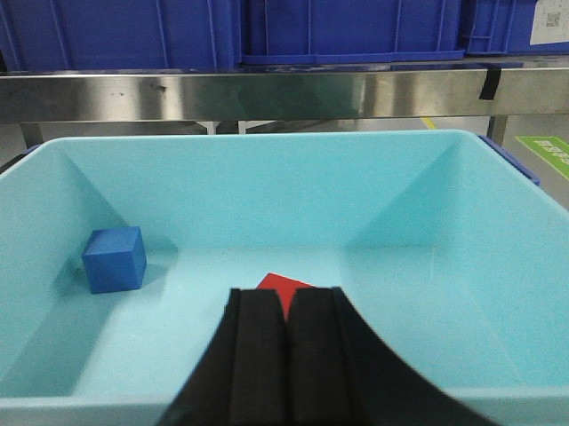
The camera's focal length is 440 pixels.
Q: between the blue cube at pixel (115,259) and the spot at (285,214) which is further from camera
A: spot at (285,214)
Q: Depth of the light blue tub at pixel (499,223) from the viewer, in centimetres?
A: 27.5
Q: Measure the straight-line distance from the spot at (151,172) to the blue cube at pixel (115,259). Give it in centimetres.
A: 7.2
Q: What's the camera depth reading for the spot at (463,327), in centimetres?
A: 28.4
Q: Need to know the nearer one: the spot at (537,97) or the spot at (459,243).
A: spot at (459,243)
Q: Which is more close to camera, the spot at (19,174) or the spot at (142,198)?
A: spot at (19,174)
